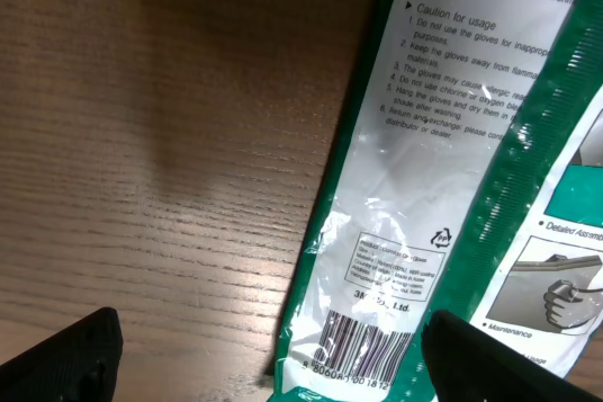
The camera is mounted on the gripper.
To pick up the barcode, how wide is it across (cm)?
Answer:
About 3.5 cm.
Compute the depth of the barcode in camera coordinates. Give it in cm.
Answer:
15.2 cm from the camera.
